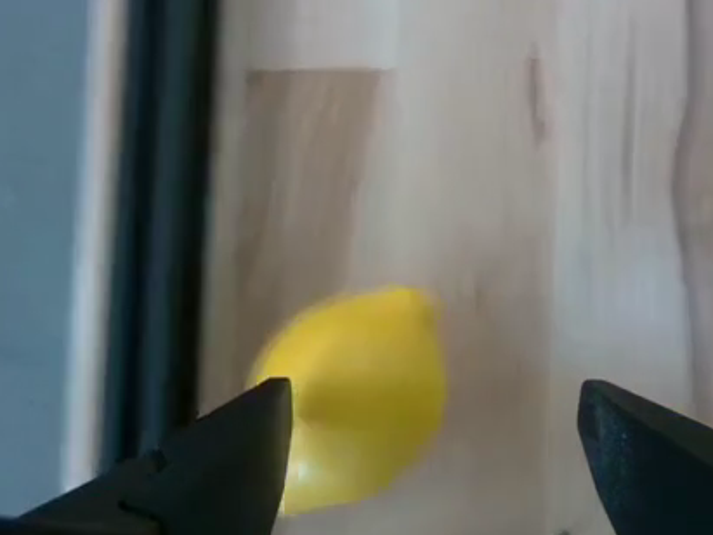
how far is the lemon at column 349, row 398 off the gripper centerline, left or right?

0.02 m left

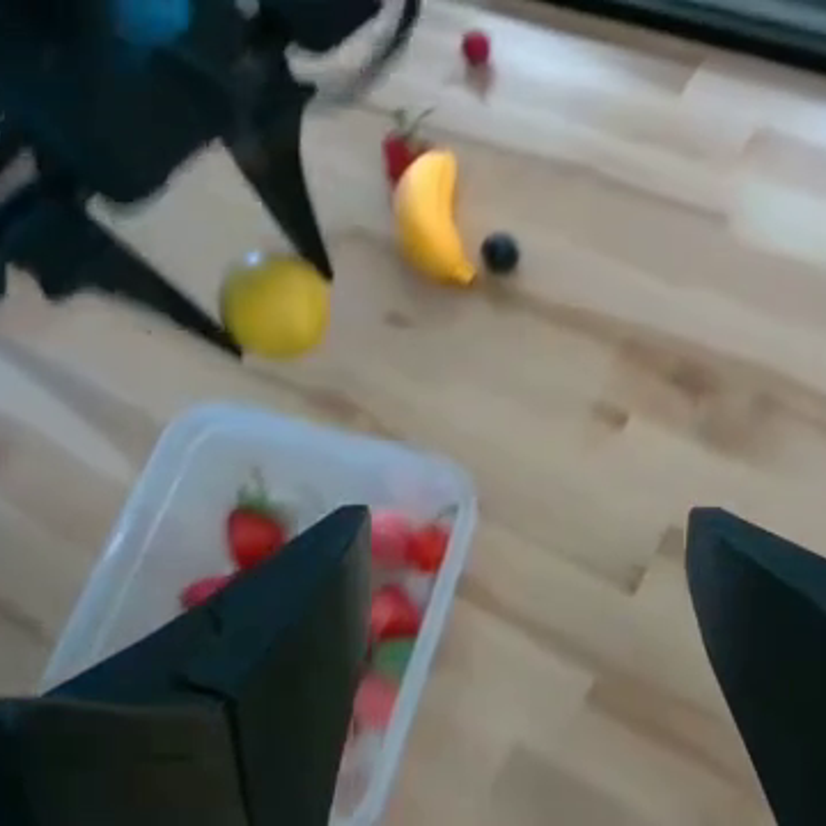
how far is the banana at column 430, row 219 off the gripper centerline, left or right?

0.04 m left

